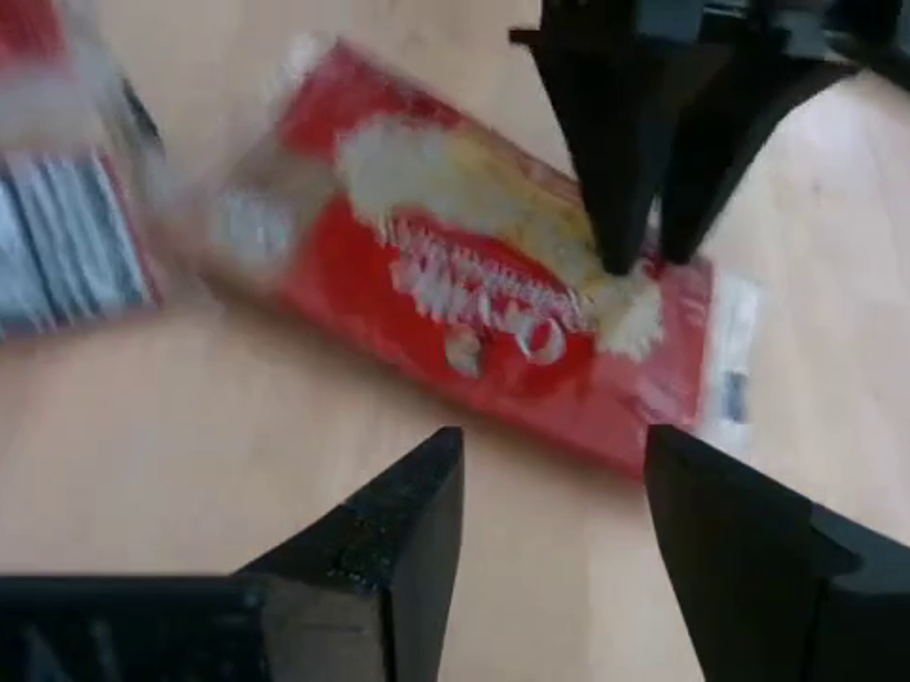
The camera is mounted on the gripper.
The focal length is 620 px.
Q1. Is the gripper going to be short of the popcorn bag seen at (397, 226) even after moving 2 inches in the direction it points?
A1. Yes

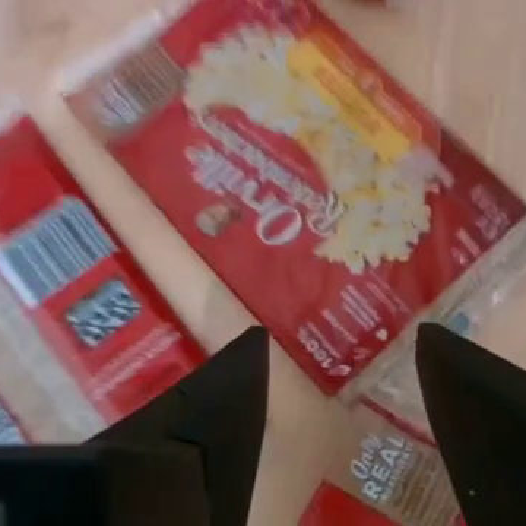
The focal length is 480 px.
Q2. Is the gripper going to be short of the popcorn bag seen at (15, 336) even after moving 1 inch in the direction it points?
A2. Yes

